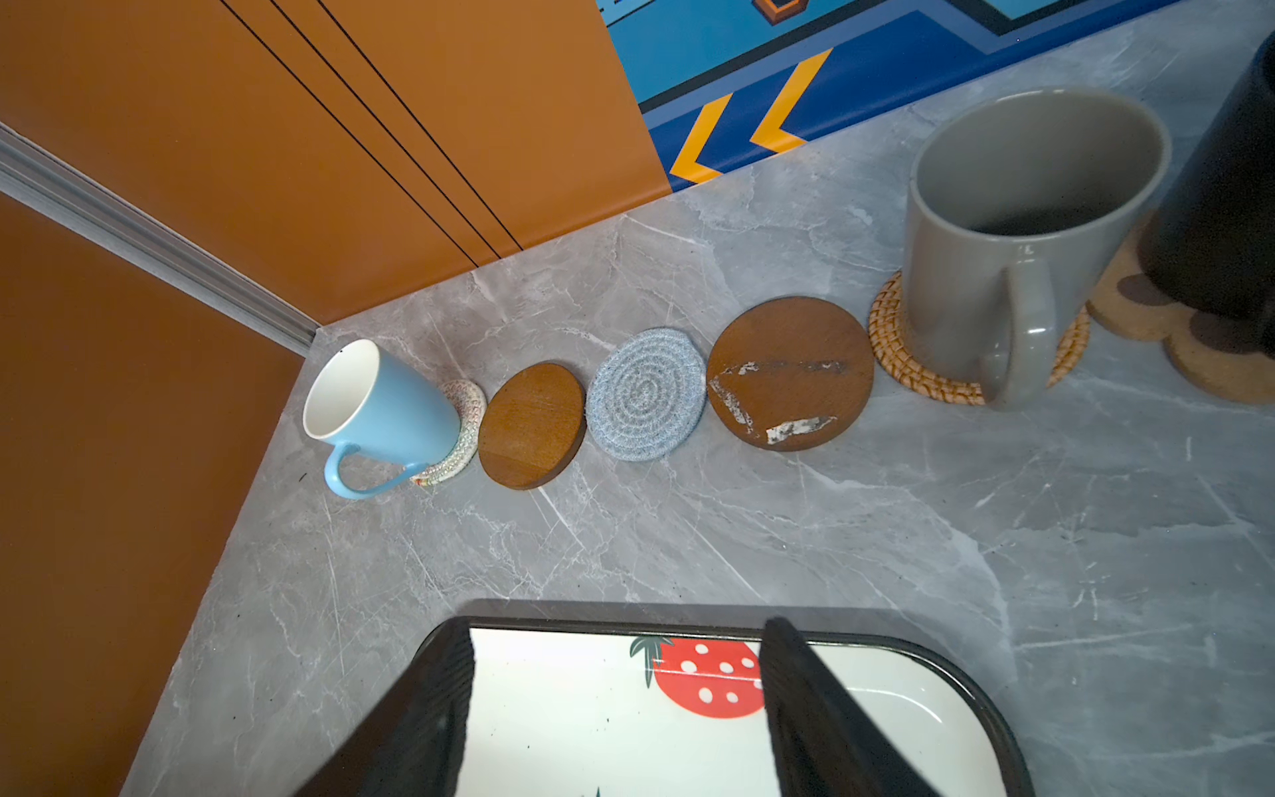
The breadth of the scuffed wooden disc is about 11 cm.
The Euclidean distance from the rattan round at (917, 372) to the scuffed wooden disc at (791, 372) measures 7 cm.
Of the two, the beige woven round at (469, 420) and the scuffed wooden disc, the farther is the beige woven round.
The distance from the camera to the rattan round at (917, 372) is 27 cm.
